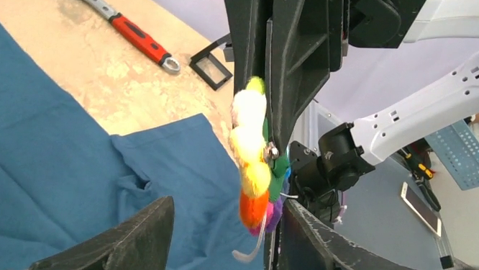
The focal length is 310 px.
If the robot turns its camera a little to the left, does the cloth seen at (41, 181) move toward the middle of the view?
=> yes
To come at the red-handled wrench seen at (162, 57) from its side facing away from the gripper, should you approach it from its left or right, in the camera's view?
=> left
